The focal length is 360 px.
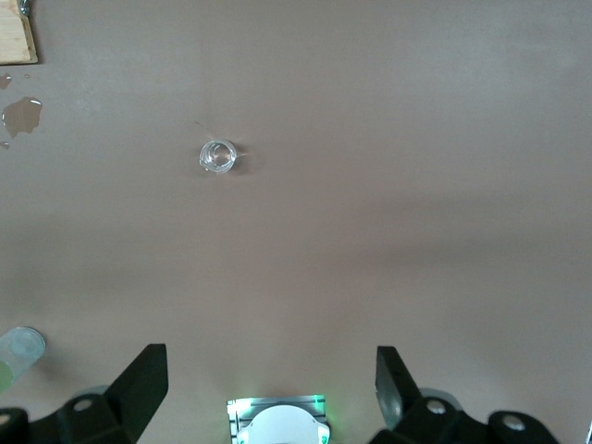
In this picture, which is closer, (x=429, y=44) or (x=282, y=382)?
(x=429, y=44)

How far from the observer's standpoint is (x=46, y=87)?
54.1cm

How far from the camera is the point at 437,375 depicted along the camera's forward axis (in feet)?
2.35

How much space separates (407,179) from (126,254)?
50.1 centimetres

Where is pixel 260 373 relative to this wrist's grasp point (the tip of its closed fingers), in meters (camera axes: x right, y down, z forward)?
(-0.064, 0.234, 0.537)

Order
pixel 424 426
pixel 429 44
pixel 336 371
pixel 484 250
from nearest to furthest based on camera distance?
1. pixel 424 426
2. pixel 429 44
3. pixel 484 250
4. pixel 336 371

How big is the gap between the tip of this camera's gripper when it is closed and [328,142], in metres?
0.46

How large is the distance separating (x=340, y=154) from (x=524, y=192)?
32.9 centimetres

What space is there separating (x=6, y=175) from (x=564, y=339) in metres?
1.06

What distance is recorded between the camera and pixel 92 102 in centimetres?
54.9

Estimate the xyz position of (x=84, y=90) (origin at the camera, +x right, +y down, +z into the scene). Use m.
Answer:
(-0.328, -0.205, 0.544)

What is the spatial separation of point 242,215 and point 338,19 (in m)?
0.34

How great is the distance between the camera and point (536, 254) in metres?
0.65

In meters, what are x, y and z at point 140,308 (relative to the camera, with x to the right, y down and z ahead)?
(-0.290, 0.155, 0.652)

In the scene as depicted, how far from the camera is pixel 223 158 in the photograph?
58.2 cm

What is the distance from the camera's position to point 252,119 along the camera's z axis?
56.6 cm

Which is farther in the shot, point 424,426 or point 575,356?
point 575,356

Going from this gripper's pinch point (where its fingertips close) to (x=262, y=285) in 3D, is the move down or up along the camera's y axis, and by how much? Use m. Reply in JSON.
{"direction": "down", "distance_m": 0.052}

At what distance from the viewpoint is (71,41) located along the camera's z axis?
525 mm

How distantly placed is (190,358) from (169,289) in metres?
0.15

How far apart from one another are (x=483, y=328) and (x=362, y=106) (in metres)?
0.48

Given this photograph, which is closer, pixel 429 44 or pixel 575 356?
pixel 429 44

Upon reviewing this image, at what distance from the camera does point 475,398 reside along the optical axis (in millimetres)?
739

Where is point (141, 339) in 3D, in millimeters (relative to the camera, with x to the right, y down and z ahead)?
(-295, 219, 670)

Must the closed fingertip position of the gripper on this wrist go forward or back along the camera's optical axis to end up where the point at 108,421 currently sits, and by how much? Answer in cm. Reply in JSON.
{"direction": "back", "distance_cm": 6.2}

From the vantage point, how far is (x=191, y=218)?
0.61 metres

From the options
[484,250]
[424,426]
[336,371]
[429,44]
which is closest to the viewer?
[424,426]
